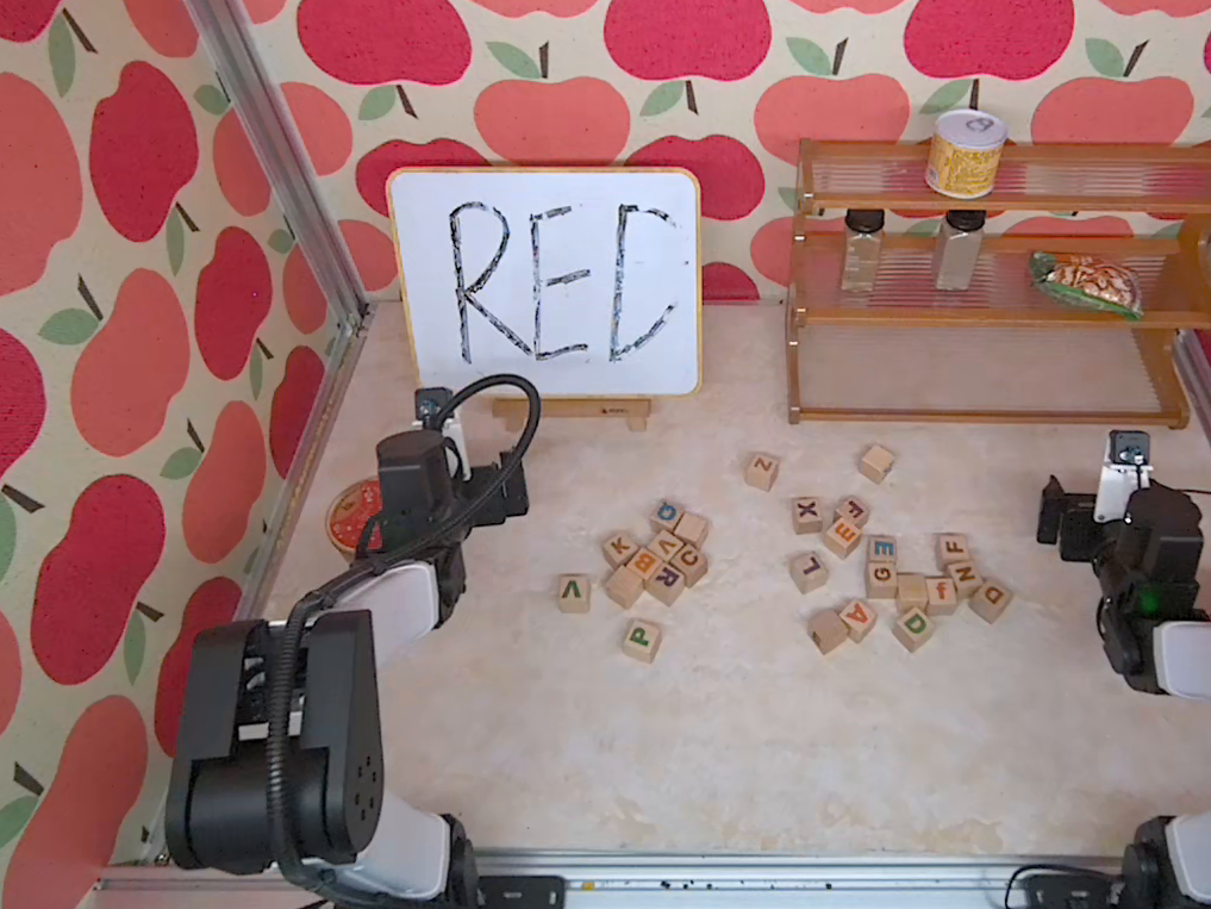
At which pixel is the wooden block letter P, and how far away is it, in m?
(640, 640), 0.889 m
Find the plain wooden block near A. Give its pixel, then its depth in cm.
(826, 630), 90.9 cm
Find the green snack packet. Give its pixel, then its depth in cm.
(1098, 284), 96.5 cm
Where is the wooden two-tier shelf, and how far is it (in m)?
(1086, 234), 1.171 m
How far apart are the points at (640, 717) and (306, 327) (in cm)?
68.6
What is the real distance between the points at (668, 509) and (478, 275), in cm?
34.4
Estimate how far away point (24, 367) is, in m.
0.683
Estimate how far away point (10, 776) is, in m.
0.677
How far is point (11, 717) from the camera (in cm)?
67.8
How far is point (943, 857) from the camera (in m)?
0.795
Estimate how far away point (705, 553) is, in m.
0.981
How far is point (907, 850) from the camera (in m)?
0.796
